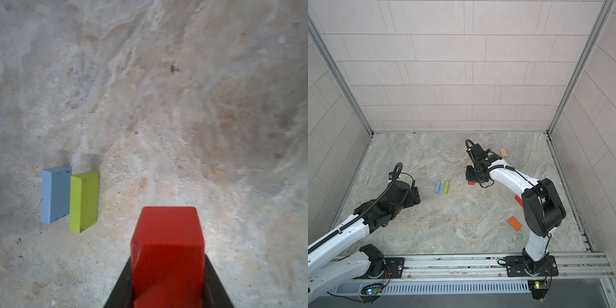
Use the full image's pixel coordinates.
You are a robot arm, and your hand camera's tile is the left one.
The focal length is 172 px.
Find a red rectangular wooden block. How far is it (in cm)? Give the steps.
Location: (169, 253)
Opposite edges: (130, 257), (204, 257)
Span in pixels = 204 - 130 = 74 px
True span ≈ 3.0 cm
Distance from the camera = focal length × true span / span in pixels = 172 × 3.0 / 74 = 7.0 cm
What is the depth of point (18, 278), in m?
0.282
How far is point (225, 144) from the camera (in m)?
0.164
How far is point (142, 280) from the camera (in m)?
0.070
